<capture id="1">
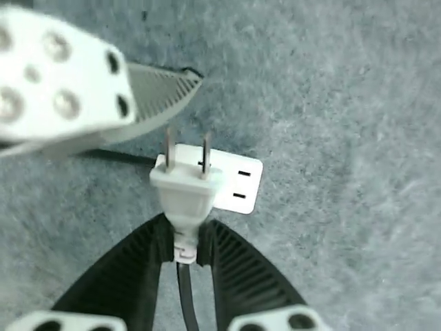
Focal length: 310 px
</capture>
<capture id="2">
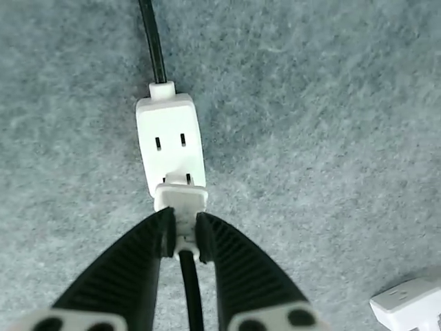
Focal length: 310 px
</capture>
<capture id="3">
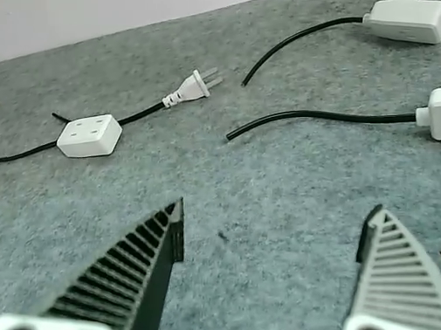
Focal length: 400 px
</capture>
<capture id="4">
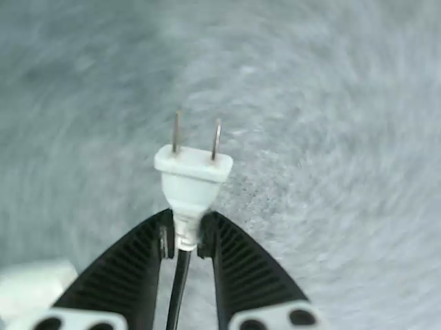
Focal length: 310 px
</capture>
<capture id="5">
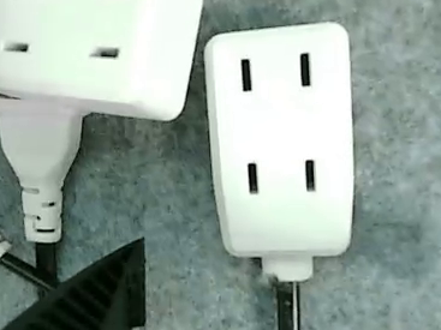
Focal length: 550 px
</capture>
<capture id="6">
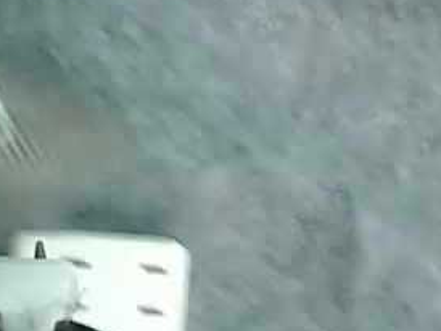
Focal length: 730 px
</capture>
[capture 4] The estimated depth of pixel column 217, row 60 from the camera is 6.0 in.
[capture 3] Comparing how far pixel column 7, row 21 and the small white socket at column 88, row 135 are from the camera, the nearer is the small white socket at column 88, row 135.
